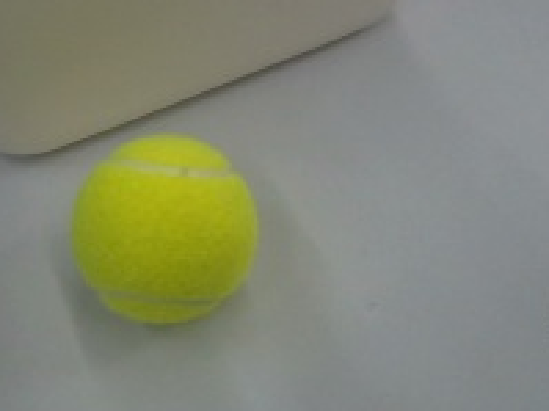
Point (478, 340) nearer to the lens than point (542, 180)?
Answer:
yep
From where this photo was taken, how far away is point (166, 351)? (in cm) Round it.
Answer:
approx. 22 centimeters
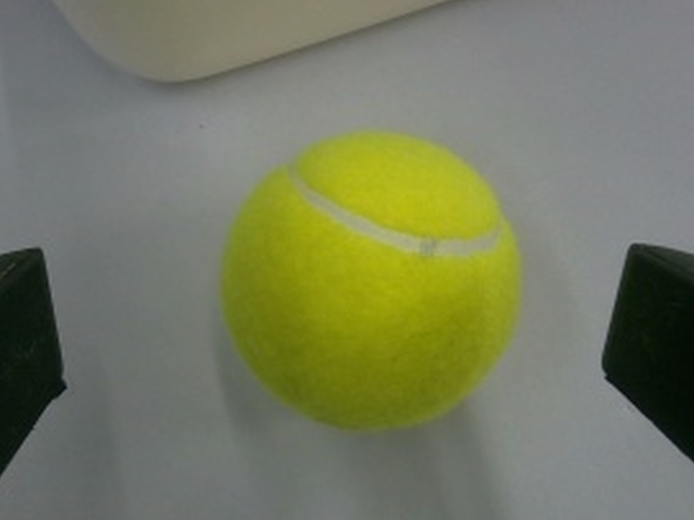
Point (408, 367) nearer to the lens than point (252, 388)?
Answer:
yep
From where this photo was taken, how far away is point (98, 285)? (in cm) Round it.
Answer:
approx. 16 centimeters
